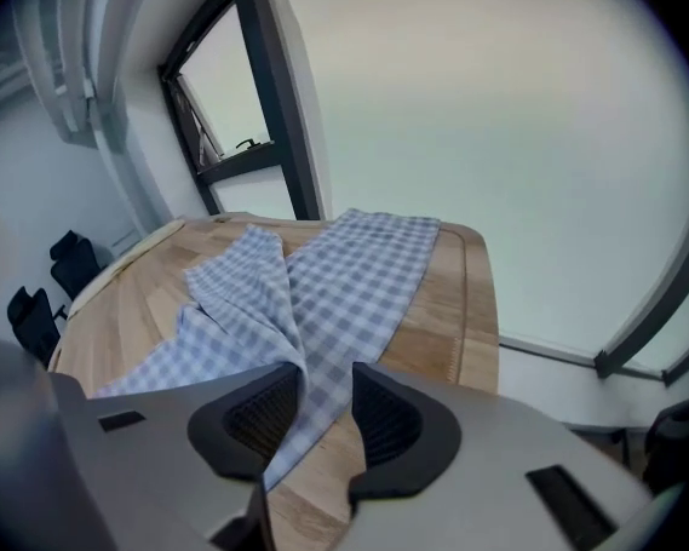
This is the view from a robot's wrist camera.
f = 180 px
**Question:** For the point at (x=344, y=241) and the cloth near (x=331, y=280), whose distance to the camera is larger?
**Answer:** The point at (x=344, y=241)

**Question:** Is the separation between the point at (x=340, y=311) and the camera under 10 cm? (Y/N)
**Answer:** N

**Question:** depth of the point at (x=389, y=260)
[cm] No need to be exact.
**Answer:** Roughly 23 cm

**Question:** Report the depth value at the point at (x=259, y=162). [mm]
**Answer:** Roughly 711 mm

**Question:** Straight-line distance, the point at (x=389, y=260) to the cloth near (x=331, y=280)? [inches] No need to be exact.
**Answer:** Roughly 3 in

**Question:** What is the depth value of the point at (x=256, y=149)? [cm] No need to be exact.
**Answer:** Roughly 66 cm

